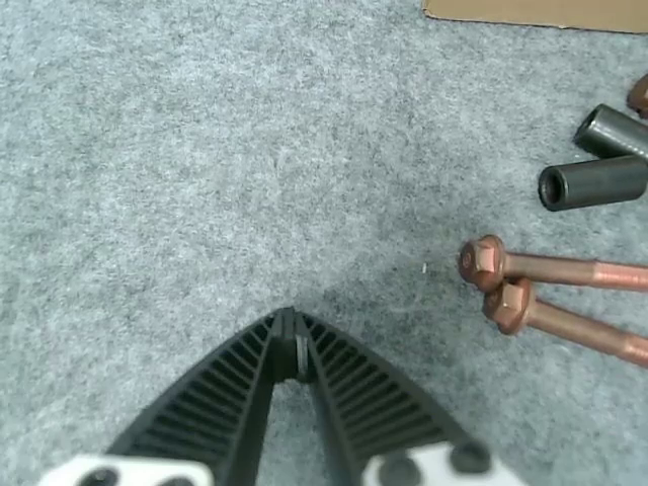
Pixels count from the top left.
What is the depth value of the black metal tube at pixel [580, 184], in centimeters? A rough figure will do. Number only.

17

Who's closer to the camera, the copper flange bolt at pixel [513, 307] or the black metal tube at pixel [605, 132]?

copper flange bolt

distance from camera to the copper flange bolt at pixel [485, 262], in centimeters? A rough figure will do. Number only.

16

